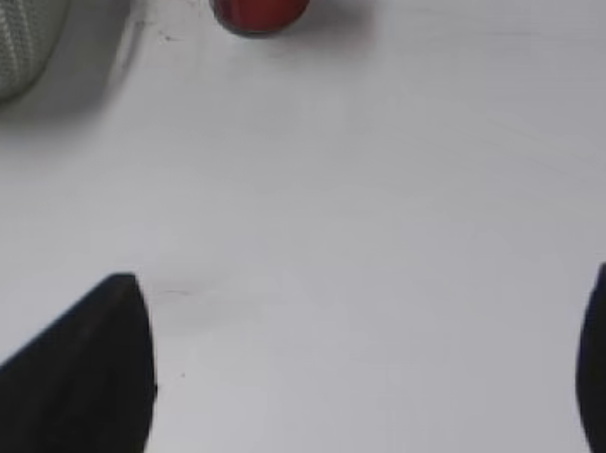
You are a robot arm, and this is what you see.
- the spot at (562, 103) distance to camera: 41.6 centimetres
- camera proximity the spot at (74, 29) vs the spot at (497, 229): the spot at (497, 229)
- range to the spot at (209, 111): 42.2 centimetres
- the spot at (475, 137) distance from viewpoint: 40.6 centimetres
